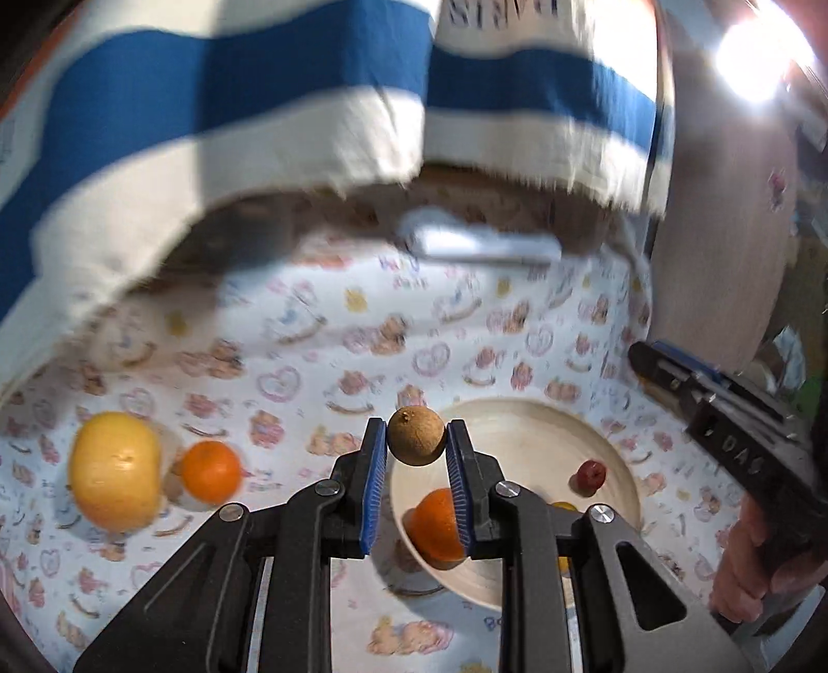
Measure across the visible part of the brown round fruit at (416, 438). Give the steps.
Actual size ~ 2.3 cm
Edges: (416, 405), (416, 466)
Size in pixels = 466 - 405 = 61 px
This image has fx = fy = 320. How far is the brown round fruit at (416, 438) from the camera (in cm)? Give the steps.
Depth = focal length * actual size / size in pixels = 320 * 2.3 / 61 = 12.1 cm
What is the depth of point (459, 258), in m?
0.24
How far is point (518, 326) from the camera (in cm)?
30.8
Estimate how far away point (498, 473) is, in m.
0.09
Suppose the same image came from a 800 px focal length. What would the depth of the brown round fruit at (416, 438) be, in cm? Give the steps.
Depth = focal length * actual size / size in pixels = 800 * 2.3 / 61 = 30.2 cm
